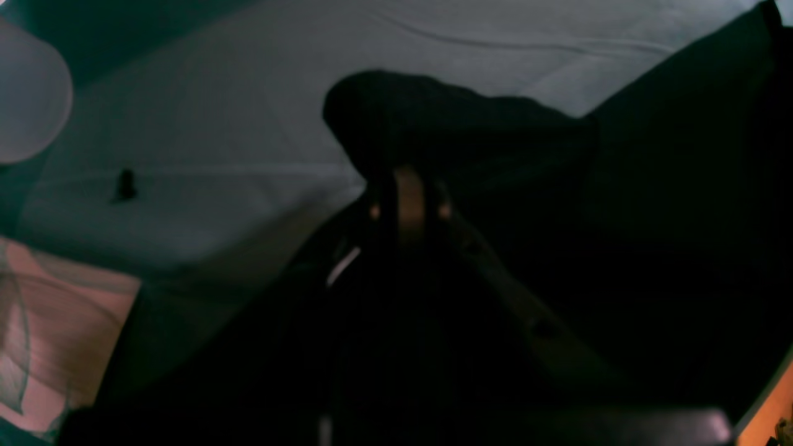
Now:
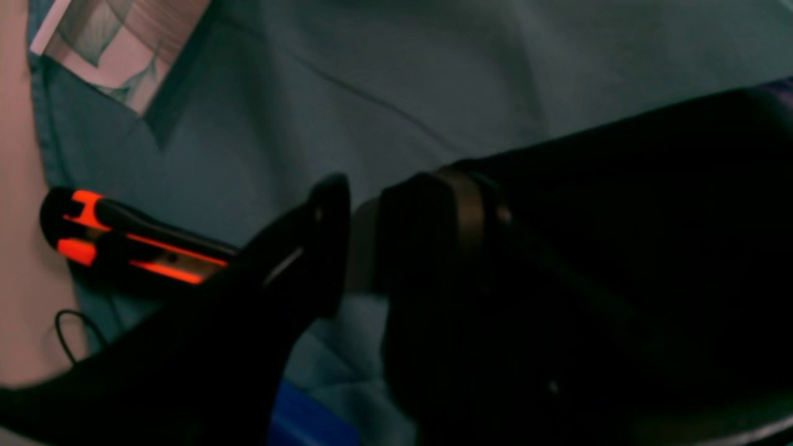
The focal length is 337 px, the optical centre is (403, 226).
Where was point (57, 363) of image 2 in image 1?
out of view
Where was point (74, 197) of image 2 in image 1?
out of view
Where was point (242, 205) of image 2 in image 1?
out of view
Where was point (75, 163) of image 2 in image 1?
out of view
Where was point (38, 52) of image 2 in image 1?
out of view
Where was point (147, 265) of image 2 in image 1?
out of view
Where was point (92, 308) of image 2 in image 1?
out of view
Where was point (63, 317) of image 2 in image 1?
out of view
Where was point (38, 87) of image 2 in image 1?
out of view
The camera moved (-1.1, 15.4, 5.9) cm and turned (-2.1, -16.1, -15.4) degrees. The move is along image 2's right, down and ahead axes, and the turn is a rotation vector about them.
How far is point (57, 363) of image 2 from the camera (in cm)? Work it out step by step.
In image 1: out of view, so can't triangulate
Depth by eye ≈ 21.6 cm
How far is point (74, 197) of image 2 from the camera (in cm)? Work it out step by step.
In image 1: out of view, so can't triangulate
Depth by eye ≈ 19.1 cm
